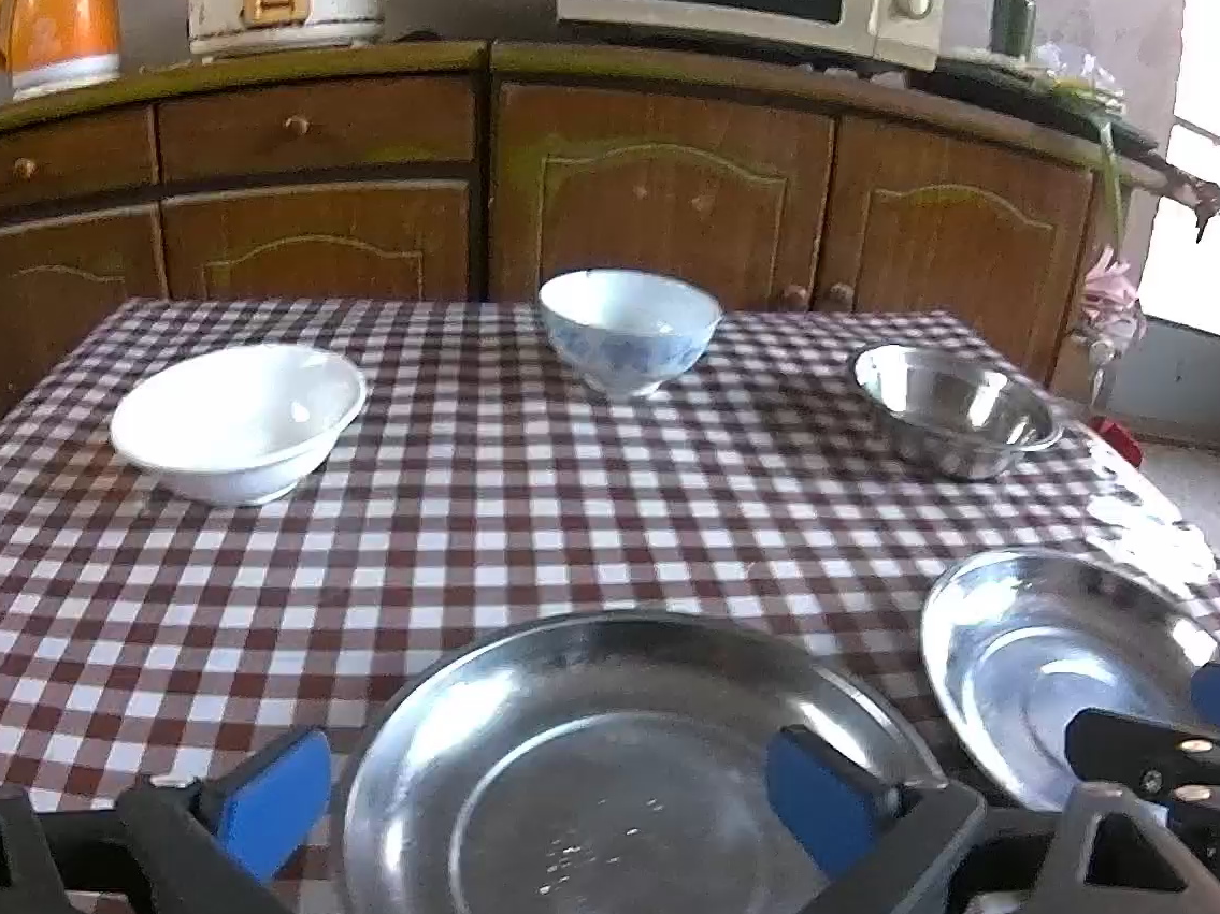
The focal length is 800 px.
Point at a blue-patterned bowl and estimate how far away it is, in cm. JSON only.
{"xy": [629, 352], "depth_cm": 51.4}
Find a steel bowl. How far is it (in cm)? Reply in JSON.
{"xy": [970, 401], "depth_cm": 55.2}
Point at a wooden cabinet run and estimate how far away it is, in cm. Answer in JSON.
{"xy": [706, 192], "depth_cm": 80.3}
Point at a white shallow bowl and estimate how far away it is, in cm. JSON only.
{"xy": [234, 424], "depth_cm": 47.1}
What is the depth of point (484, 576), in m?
0.398
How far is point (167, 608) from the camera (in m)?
0.363
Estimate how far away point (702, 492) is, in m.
0.470
